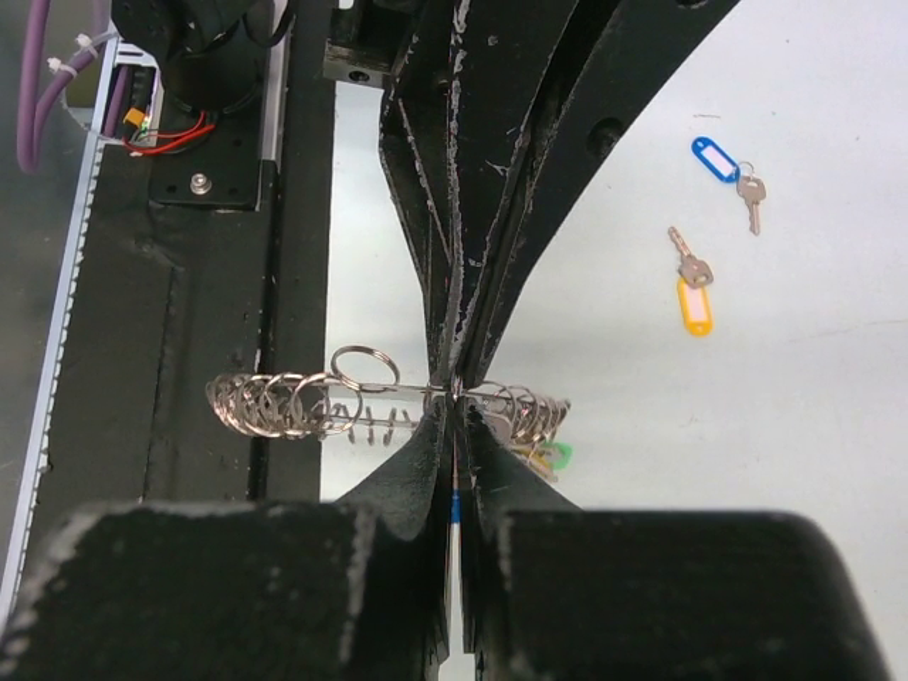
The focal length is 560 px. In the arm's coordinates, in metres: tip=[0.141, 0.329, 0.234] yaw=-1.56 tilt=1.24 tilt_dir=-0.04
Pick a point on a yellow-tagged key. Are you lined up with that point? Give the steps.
Yellow-tagged key: pixel (695, 301)
Spot straight below the gripper: (407, 487)
Error right in the image ≈ 0.212 m
Error up in the image ≈ 0.139 m
Image right, in the arm's axes = (cos(yaw), sin(yaw)) = (cos(-1.56), sin(-1.56)) = (0.011, -1.000)
Image up, in the arm's axes = (-sin(yaw), cos(yaw)) = (1.000, 0.011)
Move = error right × image right + error up × image up = 0.212 × (0.011, -1.000) + 0.139 × (1.000, 0.011) = (0.141, -0.210) m
Goal = tip + move = (0.141, 0.329) + (0.141, -0.210) = (0.282, 0.119) m
Distance to move = √(0.141² + (-0.210)²) = 0.253 m
Lined up (within 0.02 m)? 0.253 ≥ 0.02, so no
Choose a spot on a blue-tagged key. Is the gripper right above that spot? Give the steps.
Blue-tagged key: pixel (711, 155)
Spot straight below the gripper: (407, 487)
Error right in the image ≈ 0.242 m
Error up in the image ≈ 0.271 m
Image right, in the arm's axes = (cos(yaw), sin(yaw)) = (cos(-1.56), sin(-1.56)) = (0.011, -1.000)
Image up, in the arm's axes = (-sin(yaw), cos(yaw)) = (1.000, 0.011)
Move = error right × image right + error up × image up = 0.242 × (0.011, -1.000) + 0.271 × (1.000, 0.011) = (0.274, -0.239) m
Goal = tip + move = (0.141, 0.329) + (0.274, -0.239) = (0.415, 0.090) m
Distance to move = √(0.274² + (-0.239)²) = 0.364 m
Lined up (within 0.02 m)? 0.364 ≥ 0.02, so no
